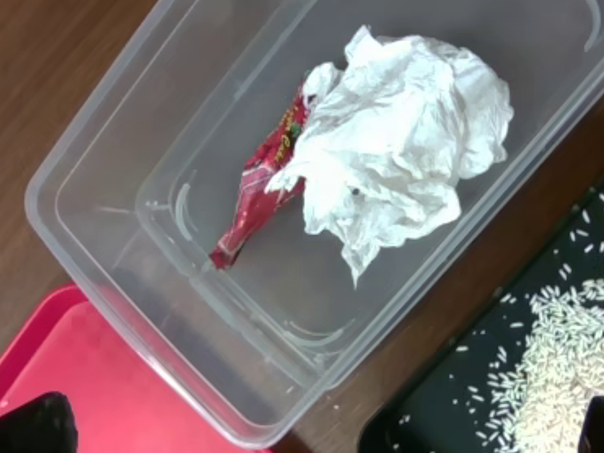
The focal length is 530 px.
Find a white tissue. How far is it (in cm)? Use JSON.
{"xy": [402, 136], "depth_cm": 29.3}
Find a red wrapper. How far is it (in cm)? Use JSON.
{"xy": [261, 202], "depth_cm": 32.8}
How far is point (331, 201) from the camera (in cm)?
30.9
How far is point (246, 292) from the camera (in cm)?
34.5
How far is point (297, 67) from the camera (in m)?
0.35
